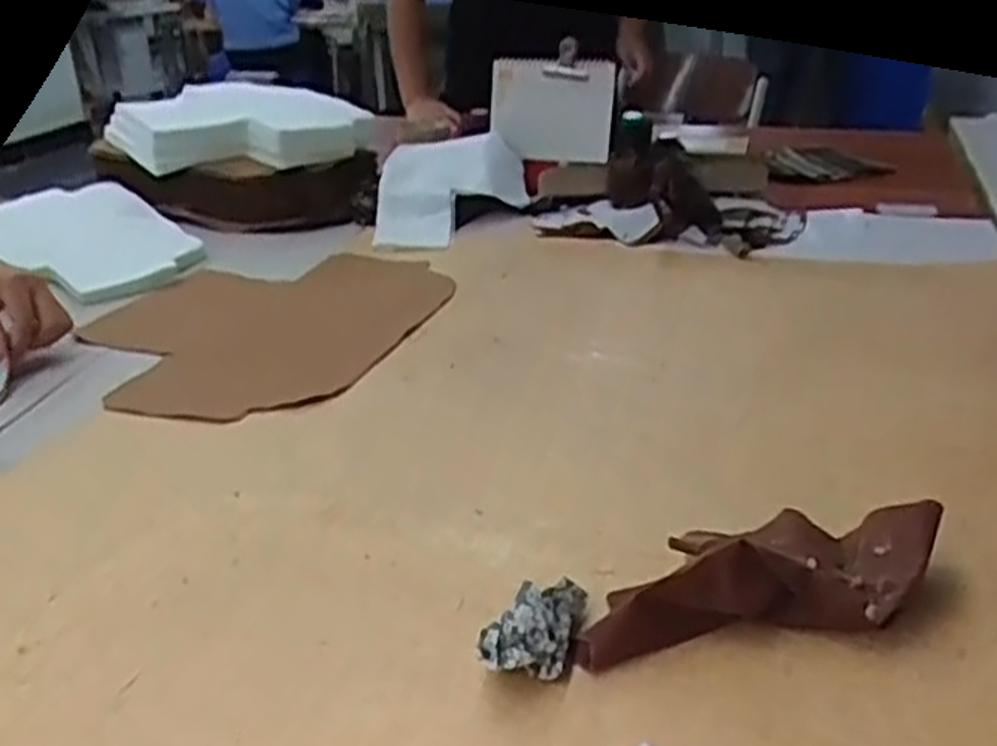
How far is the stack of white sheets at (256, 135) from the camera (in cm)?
139.4
